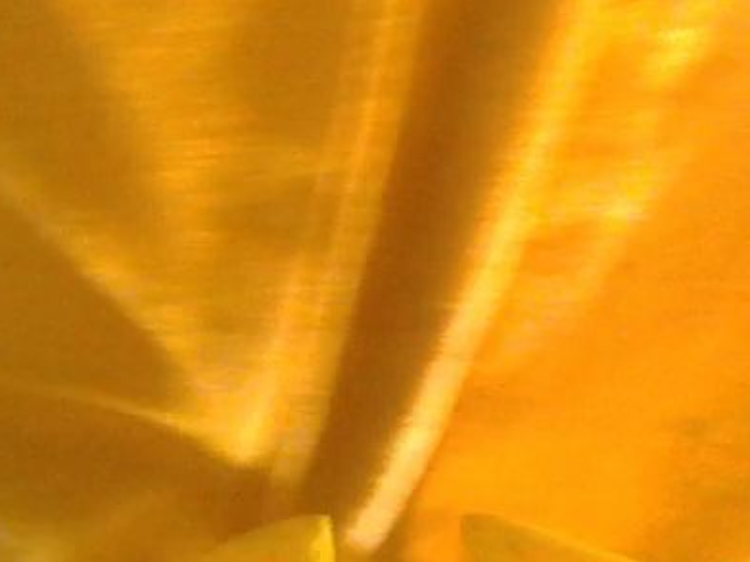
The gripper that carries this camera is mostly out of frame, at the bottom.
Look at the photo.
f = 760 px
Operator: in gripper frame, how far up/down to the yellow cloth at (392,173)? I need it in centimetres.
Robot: up by 4.4
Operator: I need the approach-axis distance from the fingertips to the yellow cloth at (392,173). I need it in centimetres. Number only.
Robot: 1.7
